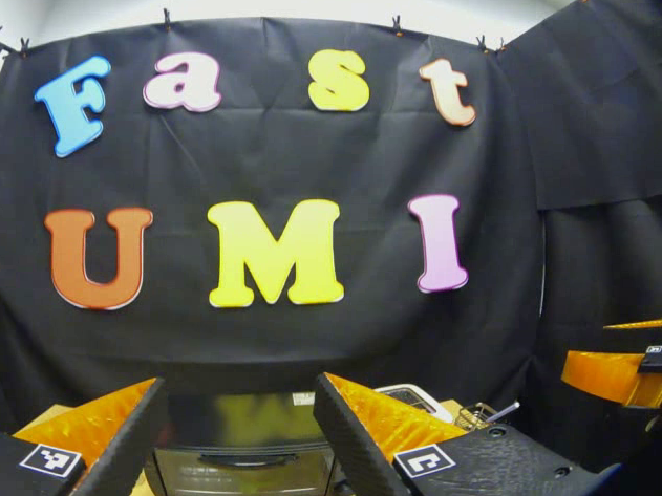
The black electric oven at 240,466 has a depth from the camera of 33.0 cm.
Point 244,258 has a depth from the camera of 76.1 cm.
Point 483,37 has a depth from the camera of 102.8 cm.
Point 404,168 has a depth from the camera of 87.8 cm.
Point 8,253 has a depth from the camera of 55.3 cm.
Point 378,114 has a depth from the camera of 89.0 cm.
